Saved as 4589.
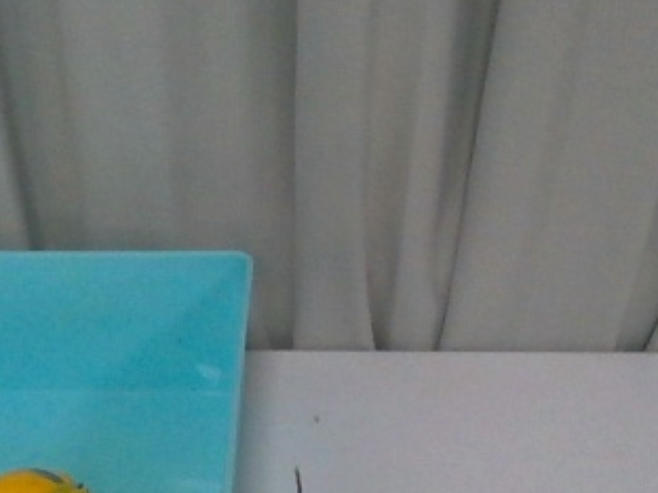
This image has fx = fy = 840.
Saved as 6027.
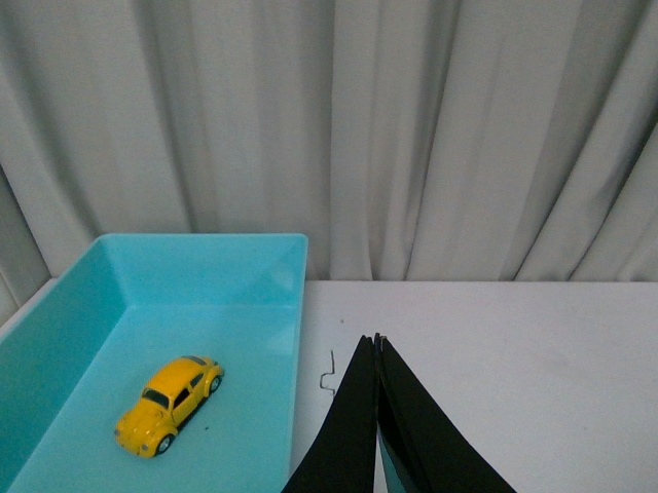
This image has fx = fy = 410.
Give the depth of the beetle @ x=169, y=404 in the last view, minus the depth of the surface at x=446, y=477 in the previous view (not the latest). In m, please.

-0.140 metres

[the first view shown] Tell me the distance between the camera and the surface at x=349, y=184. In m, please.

0.535 metres

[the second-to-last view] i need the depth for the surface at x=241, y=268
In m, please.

0.513 metres

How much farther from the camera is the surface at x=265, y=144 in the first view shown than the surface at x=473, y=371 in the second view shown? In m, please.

0.094 metres

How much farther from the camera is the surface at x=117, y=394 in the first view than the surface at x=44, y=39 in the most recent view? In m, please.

0.146 metres

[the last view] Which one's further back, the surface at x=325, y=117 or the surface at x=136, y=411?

the surface at x=325, y=117

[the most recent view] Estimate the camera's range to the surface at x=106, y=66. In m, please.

0.394 metres

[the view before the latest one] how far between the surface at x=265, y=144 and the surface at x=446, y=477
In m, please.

0.233 metres

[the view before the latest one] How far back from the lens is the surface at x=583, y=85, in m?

0.507 metres

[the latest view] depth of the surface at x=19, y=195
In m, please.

0.487 metres

